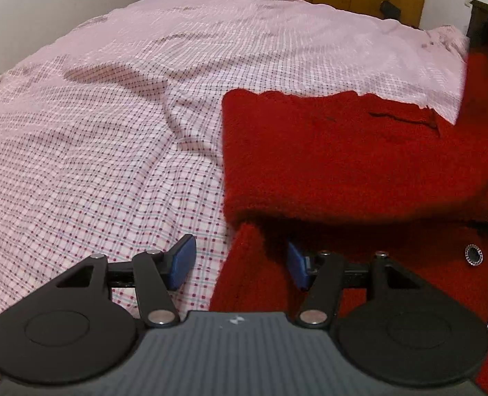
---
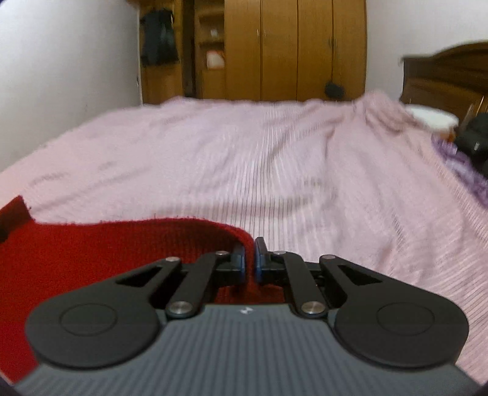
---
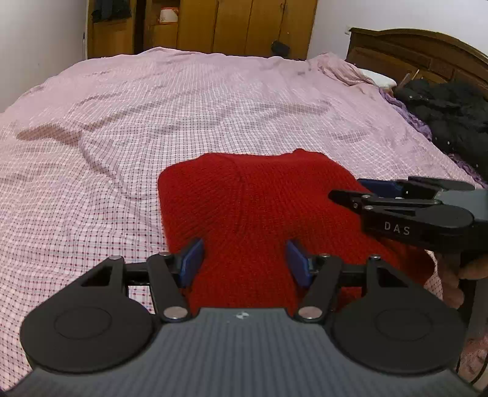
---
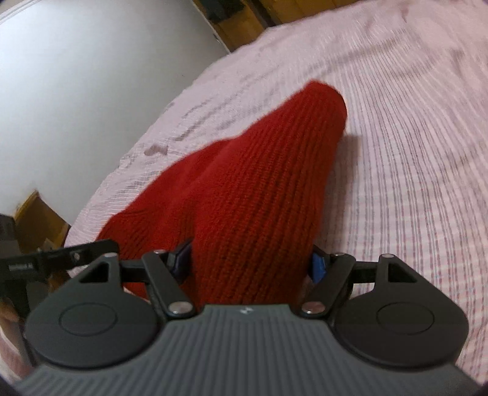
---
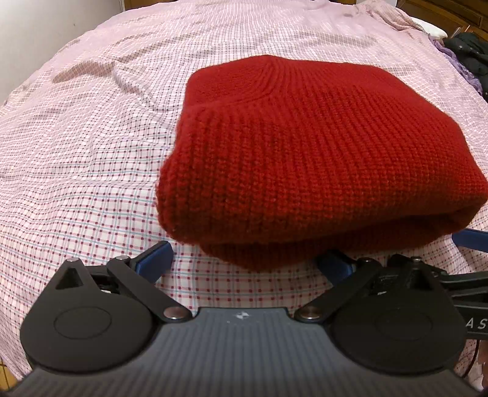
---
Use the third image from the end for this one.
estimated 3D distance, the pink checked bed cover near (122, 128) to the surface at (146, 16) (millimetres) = 3083
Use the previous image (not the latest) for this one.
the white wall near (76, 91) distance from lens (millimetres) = 1547
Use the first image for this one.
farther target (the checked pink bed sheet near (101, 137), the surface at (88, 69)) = surface at (88, 69)
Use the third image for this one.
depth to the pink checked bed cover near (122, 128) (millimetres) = 361
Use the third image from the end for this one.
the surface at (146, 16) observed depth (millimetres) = 2186
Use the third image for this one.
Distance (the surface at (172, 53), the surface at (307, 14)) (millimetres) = 2146
